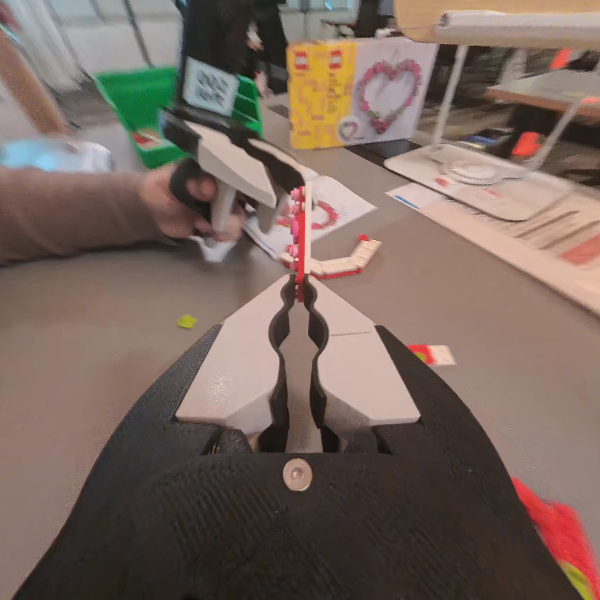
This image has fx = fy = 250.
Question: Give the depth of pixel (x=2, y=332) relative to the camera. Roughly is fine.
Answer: roughly 0.2m

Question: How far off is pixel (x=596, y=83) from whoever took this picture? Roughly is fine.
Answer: roughly 1.2m

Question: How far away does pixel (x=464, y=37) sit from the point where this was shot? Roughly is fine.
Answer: roughly 0.3m

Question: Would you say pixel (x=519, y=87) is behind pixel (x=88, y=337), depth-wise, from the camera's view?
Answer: yes

